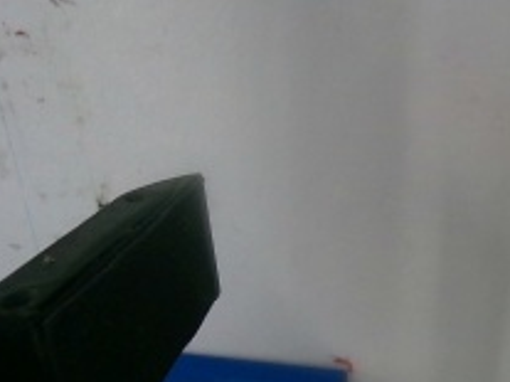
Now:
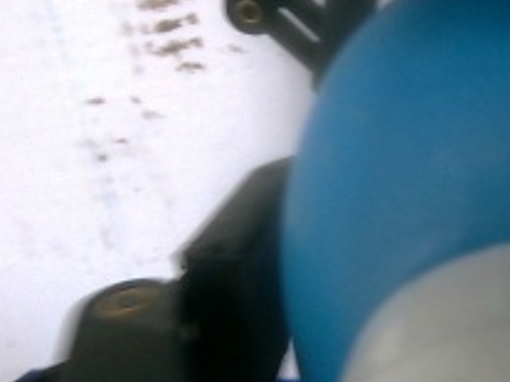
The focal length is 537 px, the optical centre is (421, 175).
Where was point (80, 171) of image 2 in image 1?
out of view
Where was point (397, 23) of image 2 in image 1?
moved
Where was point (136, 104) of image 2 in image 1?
out of view
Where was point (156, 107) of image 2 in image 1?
out of view
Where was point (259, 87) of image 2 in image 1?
out of view
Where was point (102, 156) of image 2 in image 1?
out of view
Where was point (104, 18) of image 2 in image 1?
out of view
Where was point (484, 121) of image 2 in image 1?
out of view
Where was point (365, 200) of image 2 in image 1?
out of view
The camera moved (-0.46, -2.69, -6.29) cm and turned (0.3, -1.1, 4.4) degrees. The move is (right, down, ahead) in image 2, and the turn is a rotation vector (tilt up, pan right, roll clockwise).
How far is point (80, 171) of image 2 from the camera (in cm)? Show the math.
In image 1: out of view, so can't triangulate
Estimated depth ≈ 29.6 cm
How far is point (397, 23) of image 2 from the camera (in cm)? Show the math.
In image 1: it moved, so can't triangulate
Estimated depth ≈ 8.8 cm
